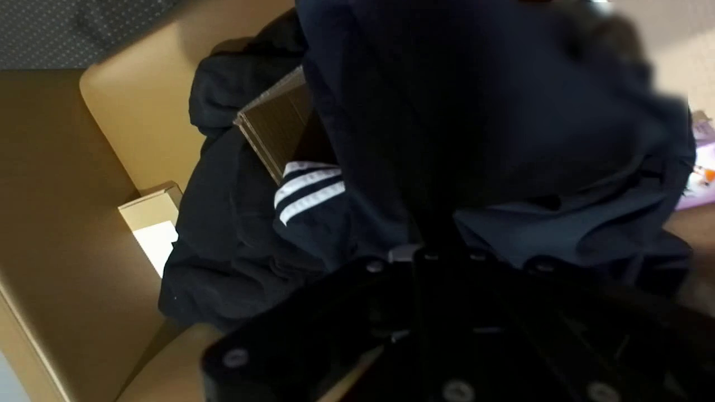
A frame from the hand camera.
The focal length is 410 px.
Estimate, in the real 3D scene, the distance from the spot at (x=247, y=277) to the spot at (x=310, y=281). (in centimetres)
9.9 cm

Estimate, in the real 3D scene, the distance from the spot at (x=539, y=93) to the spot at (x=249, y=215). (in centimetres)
34.0 cm

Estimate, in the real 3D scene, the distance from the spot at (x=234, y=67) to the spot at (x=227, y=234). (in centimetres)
22.2 cm

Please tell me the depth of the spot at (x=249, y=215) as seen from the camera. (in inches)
17.5 in

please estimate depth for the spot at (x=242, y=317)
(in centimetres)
58.6 cm

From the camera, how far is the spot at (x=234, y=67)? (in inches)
19.9 in

